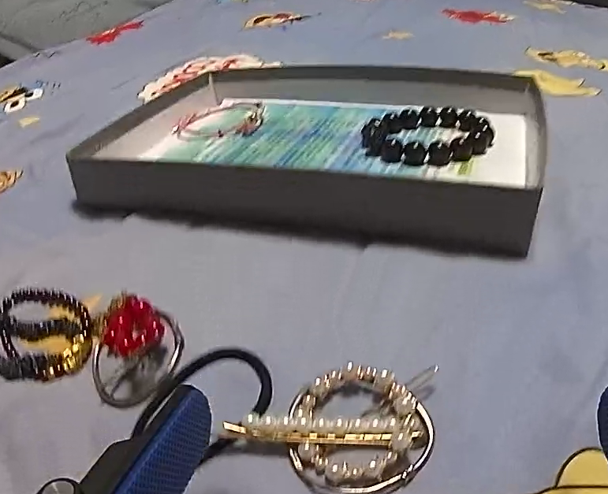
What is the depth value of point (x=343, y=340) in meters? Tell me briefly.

Maybe 0.181 m.

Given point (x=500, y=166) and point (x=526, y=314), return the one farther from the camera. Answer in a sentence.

Point (x=500, y=166) is further.

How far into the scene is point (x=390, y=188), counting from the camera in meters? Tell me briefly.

Roughly 0.216 m.

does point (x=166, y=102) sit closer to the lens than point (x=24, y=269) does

No

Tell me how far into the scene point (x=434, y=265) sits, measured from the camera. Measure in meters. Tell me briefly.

0.212 m, roughly.

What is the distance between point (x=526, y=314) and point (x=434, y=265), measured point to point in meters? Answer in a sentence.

They're about 0.050 m apart.

